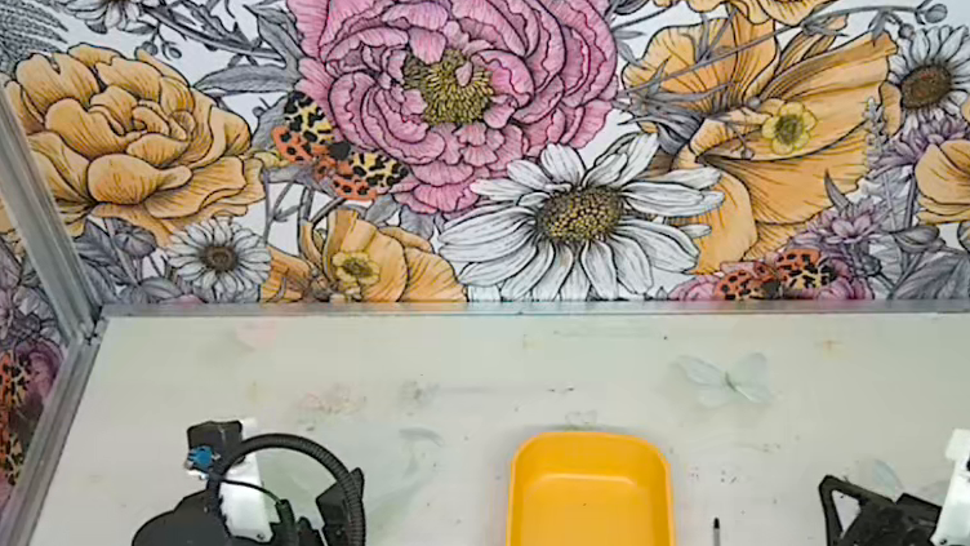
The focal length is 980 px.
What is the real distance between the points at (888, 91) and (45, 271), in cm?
99.5
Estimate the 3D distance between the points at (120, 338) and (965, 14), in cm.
102.0
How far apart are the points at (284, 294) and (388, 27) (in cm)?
40.9
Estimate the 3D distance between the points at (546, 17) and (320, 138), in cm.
28.7
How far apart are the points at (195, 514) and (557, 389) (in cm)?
59.3
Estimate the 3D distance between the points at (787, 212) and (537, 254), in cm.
30.5
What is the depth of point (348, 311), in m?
1.277
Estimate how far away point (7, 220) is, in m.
1.107
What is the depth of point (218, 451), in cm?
68.1
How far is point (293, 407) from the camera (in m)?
1.142
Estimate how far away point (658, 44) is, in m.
1.011
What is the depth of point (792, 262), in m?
1.238
